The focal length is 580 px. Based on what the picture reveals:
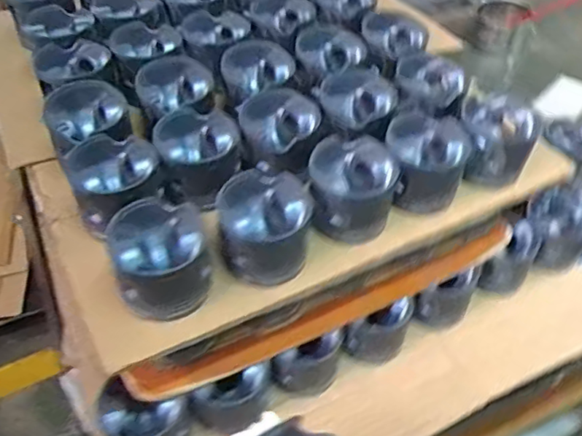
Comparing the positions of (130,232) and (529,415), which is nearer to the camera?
(130,232)

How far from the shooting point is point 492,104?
26.85 inches

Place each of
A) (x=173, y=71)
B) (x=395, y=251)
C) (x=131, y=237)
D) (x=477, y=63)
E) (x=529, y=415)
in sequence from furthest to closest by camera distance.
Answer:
(x=477, y=63) → (x=529, y=415) → (x=173, y=71) → (x=395, y=251) → (x=131, y=237)

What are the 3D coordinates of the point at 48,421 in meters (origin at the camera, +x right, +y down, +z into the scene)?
(-0.626, 0.526, 1.493)

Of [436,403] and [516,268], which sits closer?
[436,403]

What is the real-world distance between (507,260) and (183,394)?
0.429m

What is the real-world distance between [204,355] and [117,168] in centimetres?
21.9

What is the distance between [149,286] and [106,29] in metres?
0.422

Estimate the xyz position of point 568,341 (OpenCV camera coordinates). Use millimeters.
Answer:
(343, 153, 714)

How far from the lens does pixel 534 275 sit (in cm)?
79.5

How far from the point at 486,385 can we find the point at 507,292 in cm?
13.6

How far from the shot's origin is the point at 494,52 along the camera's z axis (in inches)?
52.38

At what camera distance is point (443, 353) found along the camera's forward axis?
69.8cm

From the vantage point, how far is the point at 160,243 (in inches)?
21.72

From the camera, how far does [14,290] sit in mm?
1626

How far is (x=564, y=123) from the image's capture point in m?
1.074

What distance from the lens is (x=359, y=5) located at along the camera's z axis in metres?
0.837

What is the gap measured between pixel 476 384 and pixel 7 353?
137.4cm

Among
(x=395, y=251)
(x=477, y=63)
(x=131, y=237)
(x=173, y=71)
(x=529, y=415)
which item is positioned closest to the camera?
(x=131, y=237)

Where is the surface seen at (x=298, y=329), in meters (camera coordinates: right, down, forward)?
(0.008, 0.124, 0.641)

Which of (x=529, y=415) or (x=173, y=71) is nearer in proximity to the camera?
(x=173, y=71)

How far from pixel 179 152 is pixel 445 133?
285 millimetres

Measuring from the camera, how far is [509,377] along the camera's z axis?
26.71 inches
